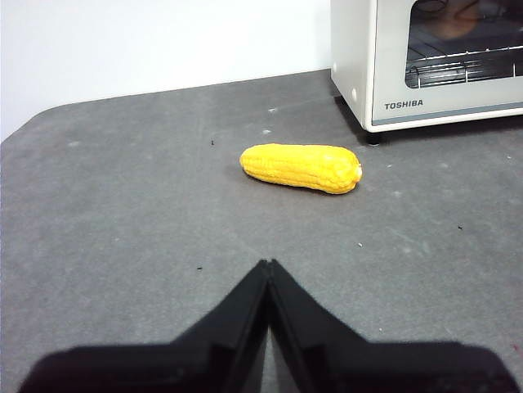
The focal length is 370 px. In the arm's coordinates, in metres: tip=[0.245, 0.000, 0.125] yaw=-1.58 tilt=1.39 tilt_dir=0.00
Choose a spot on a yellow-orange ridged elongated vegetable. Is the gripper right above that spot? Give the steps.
Yellow-orange ridged elongated vegetable: at (301, 168)
Where the gripper would land: below the image
Gap right in the image ≈ 0.026 m
Gap up in the image ≈ 0.238 m
Image right, in the arm's axes = (cos(yaw), sin(yaw)) = (cos(-1.58), sin(-1.58)) = (-0.009, -1.000)
Image up, in the arm's axes = (-sin(yaw), cos(yaw)) = (1.000, -0.009)
Move = gap right * image right + gap up * image up = 0.026 * (-0.009, -1.000) + 0.238 * (1.000, -0.009) = (0.238, -0.028) m
New position = tip + move = (0.245, 0.000) + (0.238, -0.028) = (0.483, -0.028) m
Distance to move = sqrt(0.238^2 + (-0.028)^2) = 0.240 m
Lined up (within 0.02 m)? 0.240 >= 0.02, so no
